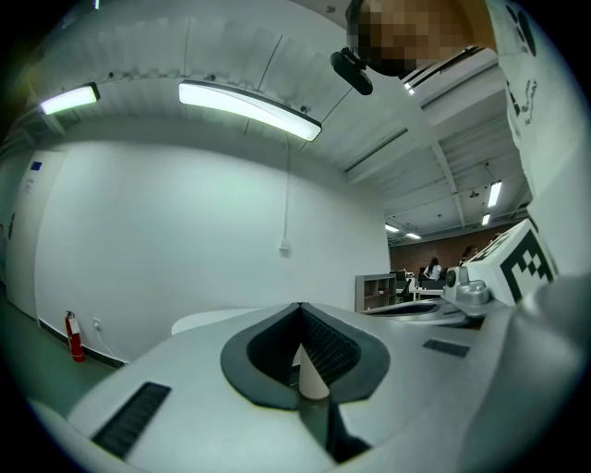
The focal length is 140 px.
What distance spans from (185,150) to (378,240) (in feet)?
9.202

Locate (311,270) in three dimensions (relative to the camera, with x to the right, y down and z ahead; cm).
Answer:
(15.4, 35.8, 142.2)

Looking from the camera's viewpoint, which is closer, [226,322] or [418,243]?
[226,322]

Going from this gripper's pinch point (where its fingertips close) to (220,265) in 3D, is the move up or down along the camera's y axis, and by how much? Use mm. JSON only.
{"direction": "down", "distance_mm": 192}

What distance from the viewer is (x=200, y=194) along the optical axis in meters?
1.071

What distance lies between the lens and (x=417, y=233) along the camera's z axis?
416.5 cm

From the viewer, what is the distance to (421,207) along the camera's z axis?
8.880 feet

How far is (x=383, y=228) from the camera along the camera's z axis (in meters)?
2.212

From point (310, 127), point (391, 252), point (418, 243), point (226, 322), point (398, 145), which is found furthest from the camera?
point (391, 252)

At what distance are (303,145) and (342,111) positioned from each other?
0.630 metres

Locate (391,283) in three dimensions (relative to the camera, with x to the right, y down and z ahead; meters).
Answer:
(1.461, 0.727, 1.838)

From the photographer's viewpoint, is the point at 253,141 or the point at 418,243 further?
the point at 418,243

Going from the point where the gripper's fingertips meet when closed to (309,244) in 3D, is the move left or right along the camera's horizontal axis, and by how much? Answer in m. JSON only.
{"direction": "right", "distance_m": 0.129}

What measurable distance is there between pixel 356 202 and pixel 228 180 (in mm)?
1745

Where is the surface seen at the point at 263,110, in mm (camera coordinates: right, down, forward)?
(-251, -951, 825)

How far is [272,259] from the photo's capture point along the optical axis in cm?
126.5

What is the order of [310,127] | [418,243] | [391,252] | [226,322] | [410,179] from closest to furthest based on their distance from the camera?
1. [226,322]
2. [310,127]
3. [410,179]
4. [418,243]
5. [391,252]

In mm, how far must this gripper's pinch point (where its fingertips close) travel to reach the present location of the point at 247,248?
1162

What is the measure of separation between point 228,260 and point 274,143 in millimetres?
1443

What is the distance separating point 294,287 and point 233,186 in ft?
3.746

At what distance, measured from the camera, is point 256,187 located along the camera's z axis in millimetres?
1320

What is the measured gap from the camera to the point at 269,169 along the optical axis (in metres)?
1.420

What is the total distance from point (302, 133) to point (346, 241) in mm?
1320

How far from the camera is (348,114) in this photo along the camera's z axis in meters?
1.083

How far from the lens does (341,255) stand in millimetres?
1641

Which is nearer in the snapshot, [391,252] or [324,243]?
[324,243]

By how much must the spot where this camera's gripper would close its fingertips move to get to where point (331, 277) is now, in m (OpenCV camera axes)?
(0.378, 0.419, 1.403)
